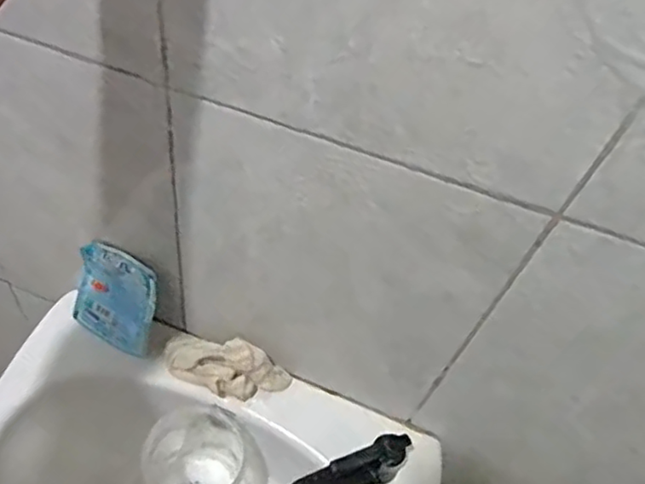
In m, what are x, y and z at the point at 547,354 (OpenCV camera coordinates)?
(0.158, 0.081, 0.470)

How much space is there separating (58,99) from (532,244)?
0.349 meters

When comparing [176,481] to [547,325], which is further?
[176,481]

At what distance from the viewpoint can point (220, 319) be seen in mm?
599

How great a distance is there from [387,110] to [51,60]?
241 millimetres

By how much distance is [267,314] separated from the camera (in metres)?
0.572

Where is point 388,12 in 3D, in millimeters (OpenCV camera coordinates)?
(29, -109, 314)

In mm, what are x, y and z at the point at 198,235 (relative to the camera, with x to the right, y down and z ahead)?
(-103, -5, 505)

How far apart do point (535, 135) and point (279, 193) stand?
0.175 m

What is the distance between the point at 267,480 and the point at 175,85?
1.541ft

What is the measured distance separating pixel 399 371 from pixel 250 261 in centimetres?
17.0

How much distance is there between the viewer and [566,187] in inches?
14.08

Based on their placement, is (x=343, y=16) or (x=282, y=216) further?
(x=282, y=216)

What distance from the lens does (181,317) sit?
62.8 cm

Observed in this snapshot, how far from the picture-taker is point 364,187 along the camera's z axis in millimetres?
412

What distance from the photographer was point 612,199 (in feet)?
1.172

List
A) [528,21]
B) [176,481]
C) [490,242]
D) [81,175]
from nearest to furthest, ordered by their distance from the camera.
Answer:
[528,21]
[490,242]
[81,175]
[176,481]

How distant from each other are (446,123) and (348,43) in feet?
0.221

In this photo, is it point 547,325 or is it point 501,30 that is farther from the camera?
point 547,325

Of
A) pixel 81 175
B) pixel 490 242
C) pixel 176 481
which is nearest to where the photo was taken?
pixel 490 242

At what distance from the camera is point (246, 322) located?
0.593 metres

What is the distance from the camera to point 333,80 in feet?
1.163

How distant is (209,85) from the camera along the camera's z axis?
38.6cm
